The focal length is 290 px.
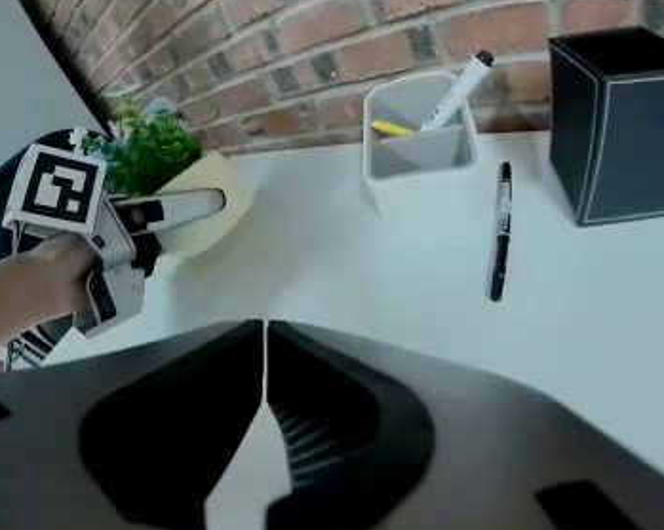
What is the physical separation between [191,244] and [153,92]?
1.356 feet

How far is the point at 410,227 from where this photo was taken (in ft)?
0.857

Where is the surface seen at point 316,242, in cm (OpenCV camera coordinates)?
(-1.5, -2.3, 29.6)

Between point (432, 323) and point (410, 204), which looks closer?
point (432, 323)

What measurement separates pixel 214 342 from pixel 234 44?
40.0 centimetres

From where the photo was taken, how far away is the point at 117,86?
44.3cm

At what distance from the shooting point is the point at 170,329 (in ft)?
0.938

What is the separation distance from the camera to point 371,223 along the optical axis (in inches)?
11.19

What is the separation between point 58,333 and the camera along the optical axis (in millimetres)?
424

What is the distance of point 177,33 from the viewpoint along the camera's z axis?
0.302 m

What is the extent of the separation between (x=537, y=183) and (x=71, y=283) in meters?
0.422

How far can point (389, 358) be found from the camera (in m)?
0.090

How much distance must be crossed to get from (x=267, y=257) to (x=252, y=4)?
12.32 inches

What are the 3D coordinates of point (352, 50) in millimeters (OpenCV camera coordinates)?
(35, -242, 274)

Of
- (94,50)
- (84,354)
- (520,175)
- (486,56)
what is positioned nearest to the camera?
(486,56)

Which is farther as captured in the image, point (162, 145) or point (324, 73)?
point (324, 73)

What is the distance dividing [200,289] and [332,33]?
33.6 cm

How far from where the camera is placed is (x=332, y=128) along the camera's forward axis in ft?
1.249

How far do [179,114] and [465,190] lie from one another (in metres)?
0.528

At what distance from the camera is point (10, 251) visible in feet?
1.131

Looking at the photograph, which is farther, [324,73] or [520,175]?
[324,73]

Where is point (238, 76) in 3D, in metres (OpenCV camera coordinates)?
(-0.132, -0.276, 0.348)

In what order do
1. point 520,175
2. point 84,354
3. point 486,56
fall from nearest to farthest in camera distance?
point 486,56 < point 520,175 < point 84,354
